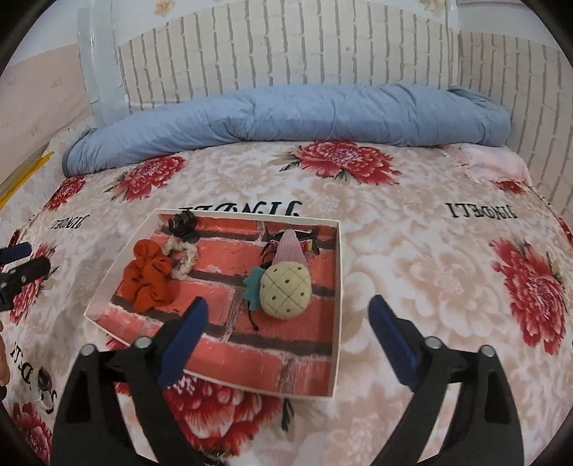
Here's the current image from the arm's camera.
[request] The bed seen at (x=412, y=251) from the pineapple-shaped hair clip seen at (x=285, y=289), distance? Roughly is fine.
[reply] 8 inches.
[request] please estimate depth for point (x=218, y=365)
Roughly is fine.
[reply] 8 inches.
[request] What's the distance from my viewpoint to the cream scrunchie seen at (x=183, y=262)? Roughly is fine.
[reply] 12 inches.
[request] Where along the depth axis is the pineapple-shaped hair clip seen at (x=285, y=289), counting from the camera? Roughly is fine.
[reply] 9 inches.
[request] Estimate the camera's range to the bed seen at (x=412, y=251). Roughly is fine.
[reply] 12 inches.
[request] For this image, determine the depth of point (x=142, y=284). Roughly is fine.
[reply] 9 inches.
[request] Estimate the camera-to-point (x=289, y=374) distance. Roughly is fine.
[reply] 8 inches.
